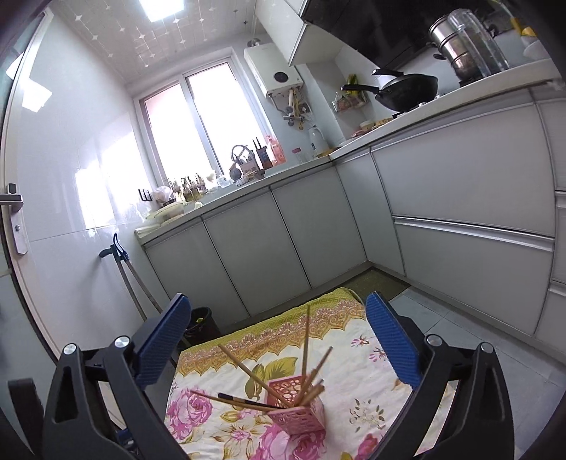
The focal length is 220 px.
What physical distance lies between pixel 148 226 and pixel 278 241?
2.789 feet

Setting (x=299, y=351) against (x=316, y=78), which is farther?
(x=316, y=78)

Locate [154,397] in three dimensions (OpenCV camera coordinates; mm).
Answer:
(-485, 631, 561)

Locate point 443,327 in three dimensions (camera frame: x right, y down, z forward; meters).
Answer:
(0.646, 0.367, 0.620)

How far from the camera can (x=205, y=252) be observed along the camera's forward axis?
1143mm

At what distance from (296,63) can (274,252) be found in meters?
1.413

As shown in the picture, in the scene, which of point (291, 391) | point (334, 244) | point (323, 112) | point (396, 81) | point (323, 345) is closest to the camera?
point (291, 391)

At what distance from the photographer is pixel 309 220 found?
121.7cm

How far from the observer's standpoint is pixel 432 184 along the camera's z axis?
0.569m

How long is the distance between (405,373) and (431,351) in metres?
0.015

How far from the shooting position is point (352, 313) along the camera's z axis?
1.790ft

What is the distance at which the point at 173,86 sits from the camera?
62.80 inches

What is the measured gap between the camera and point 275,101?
1.579 meters

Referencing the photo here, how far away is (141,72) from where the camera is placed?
1.322 meters

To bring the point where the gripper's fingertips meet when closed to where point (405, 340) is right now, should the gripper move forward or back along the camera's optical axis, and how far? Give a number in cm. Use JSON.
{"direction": "back", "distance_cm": 6.1}

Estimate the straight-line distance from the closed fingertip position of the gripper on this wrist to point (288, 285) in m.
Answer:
1.148

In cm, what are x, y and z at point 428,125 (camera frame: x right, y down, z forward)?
(43.9, -32.1, 47.0)

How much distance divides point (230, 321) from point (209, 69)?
2225 mm

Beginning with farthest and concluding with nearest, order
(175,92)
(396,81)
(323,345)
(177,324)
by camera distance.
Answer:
(175,92) → (396,81) → (323,345) → (177,324)

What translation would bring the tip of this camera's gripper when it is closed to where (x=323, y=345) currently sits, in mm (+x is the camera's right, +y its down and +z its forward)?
(110, 239, 354)

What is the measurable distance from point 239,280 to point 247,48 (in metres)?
1.874

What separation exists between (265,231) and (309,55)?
1.343m

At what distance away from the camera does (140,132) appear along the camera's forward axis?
156.5 cm

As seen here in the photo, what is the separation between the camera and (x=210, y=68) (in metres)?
1.617

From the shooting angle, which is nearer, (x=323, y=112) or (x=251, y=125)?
(x=323, y=112)

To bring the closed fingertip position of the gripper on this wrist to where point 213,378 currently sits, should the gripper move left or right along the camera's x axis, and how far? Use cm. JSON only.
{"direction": "left", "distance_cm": 17.9}
